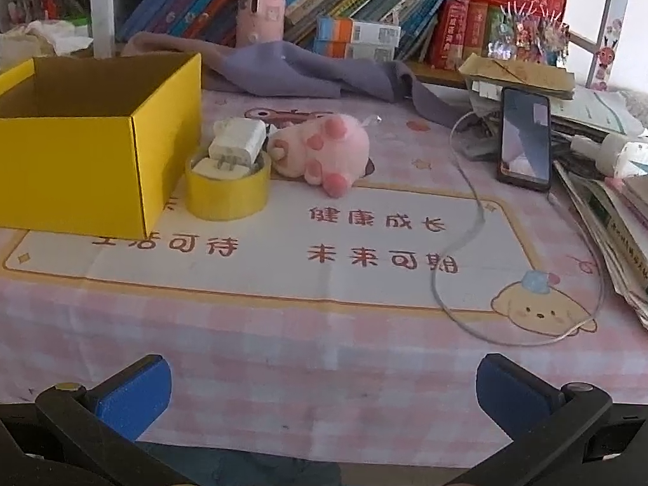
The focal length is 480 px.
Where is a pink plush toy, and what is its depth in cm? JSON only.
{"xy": [328, 150], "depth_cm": 47.0}
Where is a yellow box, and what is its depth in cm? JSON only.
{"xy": [63, 145], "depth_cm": 34.2}
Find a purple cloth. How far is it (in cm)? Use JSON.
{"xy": [279, 67], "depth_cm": 70.1}
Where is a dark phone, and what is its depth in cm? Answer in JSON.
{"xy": [526, 154], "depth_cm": 56.7}
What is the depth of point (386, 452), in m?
0.413
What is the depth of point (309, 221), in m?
0.447
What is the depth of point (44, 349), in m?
0.353
